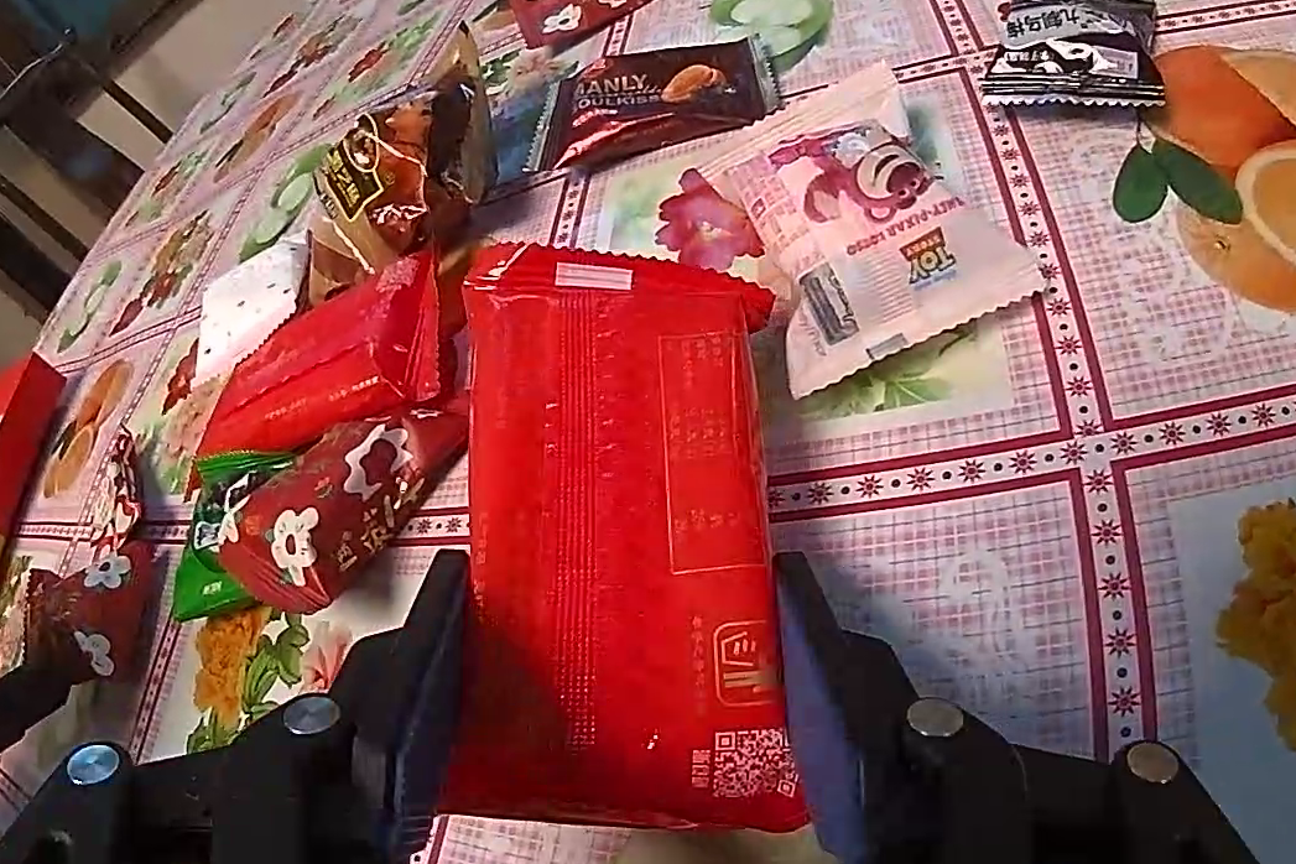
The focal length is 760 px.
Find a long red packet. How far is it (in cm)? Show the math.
Position in the image: (613, 508)
Edges: (470, 529), (770, 546)
Size in the image = sqrt((770 - 470)^2 + (546 - 529)^2) = 300 px
Real size: about 4.6 cm
Depth = focal length * real size / size in the image = 760 * 4.6 / 300 = 11.7 cm
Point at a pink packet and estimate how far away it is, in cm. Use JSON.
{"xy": [874, 223], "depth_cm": 13.8}
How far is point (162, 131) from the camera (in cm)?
144.4
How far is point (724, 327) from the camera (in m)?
0.13
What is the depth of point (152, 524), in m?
0.24
